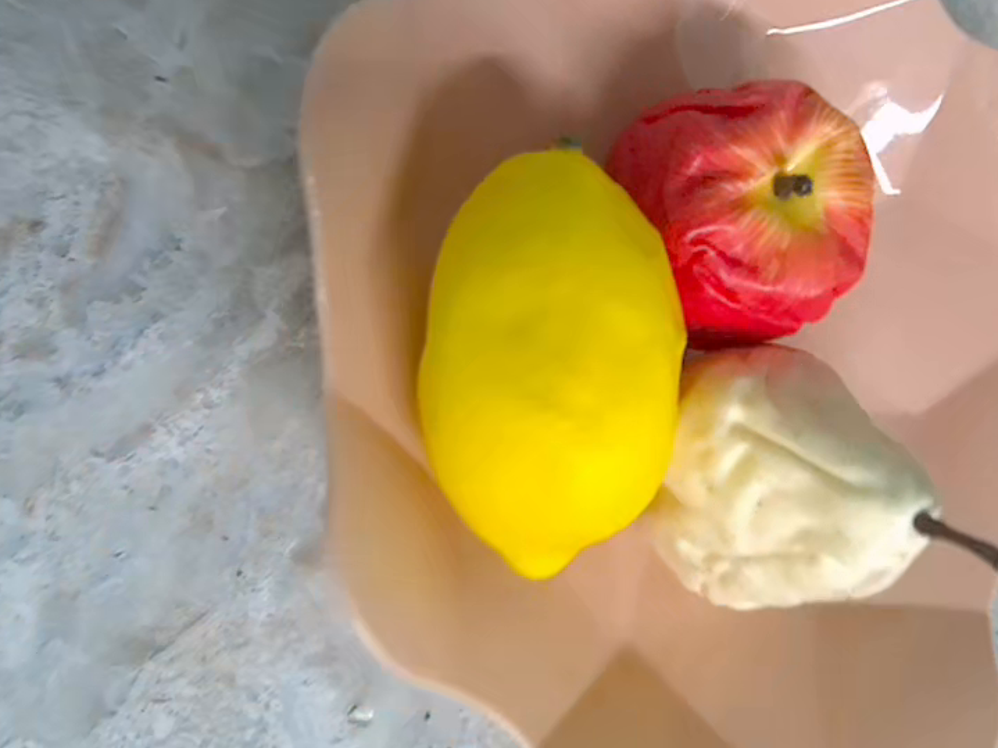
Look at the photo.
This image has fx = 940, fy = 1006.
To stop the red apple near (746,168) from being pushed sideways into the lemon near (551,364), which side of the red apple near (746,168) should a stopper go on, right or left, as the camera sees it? Left
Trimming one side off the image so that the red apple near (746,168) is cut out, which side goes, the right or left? Right
